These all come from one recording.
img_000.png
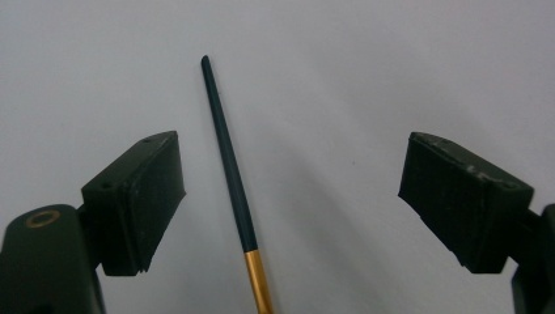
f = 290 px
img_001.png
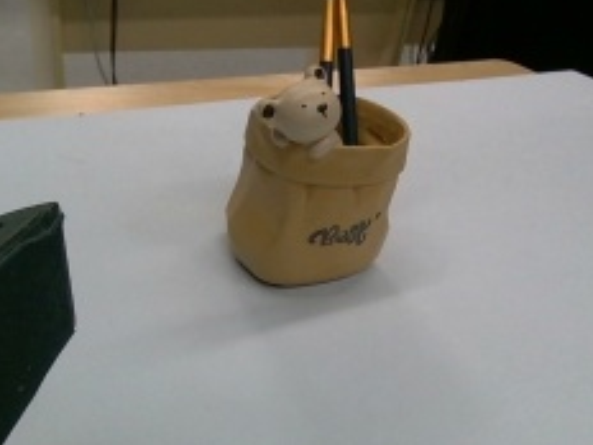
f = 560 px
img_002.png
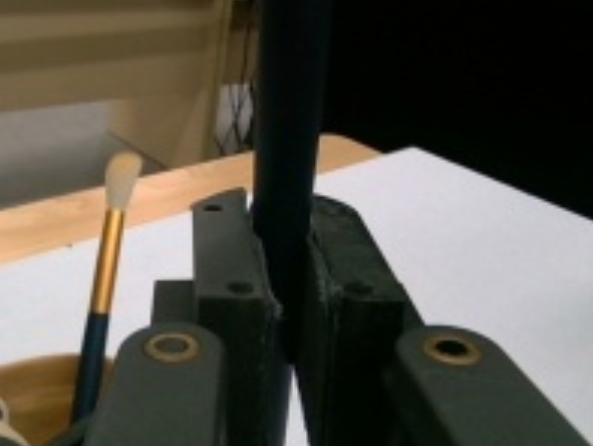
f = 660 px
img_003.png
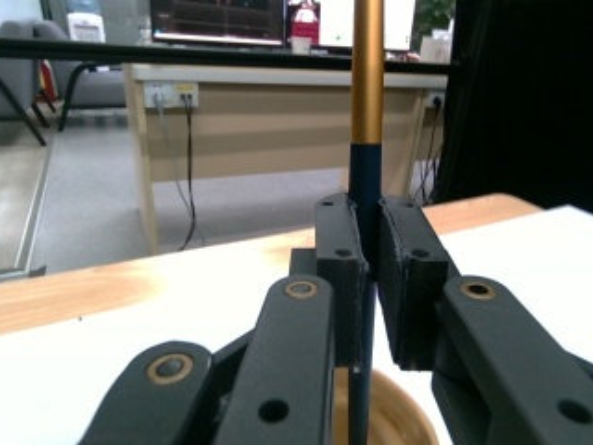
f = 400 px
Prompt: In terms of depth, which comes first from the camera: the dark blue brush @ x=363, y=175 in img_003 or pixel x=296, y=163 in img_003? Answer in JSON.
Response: {"value": "dark blue brush @ x=363, y=175 in img_003"}

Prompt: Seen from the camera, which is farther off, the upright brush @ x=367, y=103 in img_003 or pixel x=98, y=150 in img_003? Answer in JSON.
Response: {"value": "pixel x=98, y=150 in img_003"}

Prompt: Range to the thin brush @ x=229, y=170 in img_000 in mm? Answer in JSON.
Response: {"value_mm": 146}

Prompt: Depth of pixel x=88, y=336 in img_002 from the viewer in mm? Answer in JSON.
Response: {"value_mm": 204}

